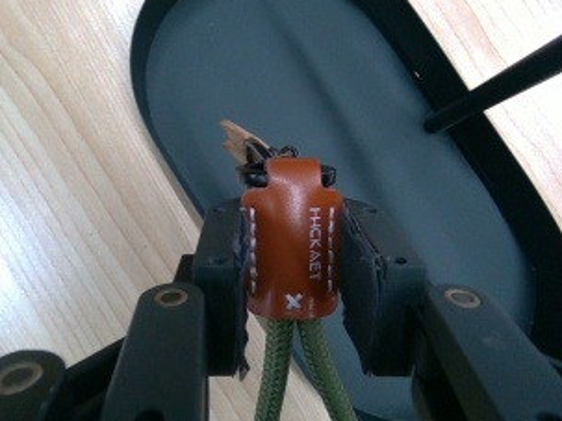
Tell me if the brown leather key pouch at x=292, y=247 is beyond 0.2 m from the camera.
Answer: no
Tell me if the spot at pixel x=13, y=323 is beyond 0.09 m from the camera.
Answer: yes
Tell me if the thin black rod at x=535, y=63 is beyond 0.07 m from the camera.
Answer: yes
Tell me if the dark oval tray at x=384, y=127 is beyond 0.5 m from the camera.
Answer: no
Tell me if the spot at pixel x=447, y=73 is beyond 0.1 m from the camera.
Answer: yes
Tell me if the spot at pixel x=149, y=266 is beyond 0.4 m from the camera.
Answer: no
